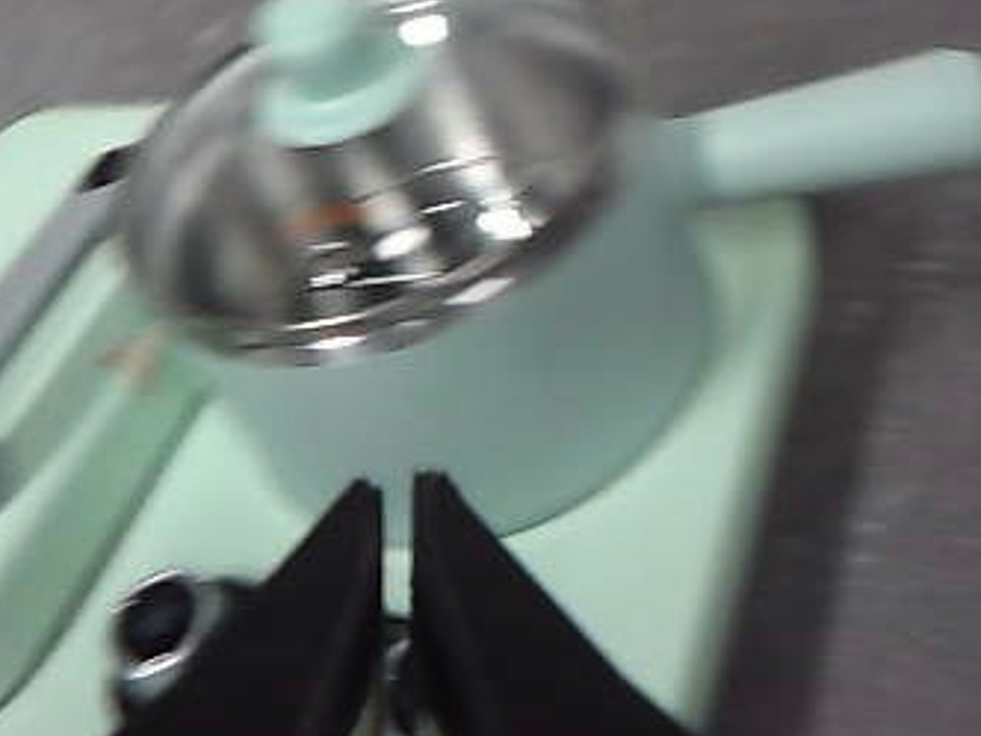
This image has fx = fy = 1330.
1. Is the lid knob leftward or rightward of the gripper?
Left
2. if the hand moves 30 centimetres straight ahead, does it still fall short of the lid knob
No
